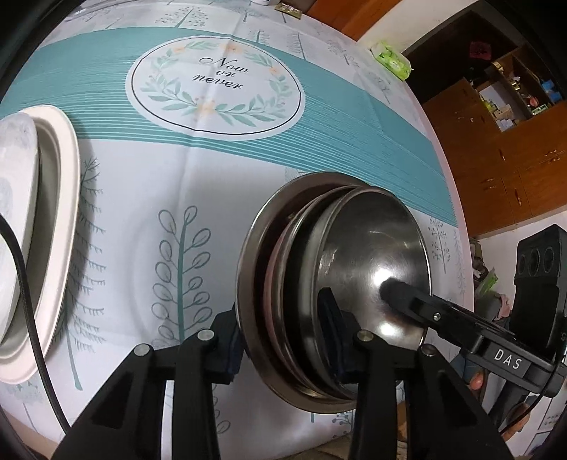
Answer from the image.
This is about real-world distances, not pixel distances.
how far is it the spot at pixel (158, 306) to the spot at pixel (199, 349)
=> About 6.4 centimeters
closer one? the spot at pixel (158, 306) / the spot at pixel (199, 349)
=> The spot at pixel (199, 349)
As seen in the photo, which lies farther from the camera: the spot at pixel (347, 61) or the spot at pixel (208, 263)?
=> The spot at pixel (347, 61)
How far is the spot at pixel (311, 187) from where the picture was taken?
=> About 11.4 centimeters
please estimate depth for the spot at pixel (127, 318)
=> About 10.2 centimeters
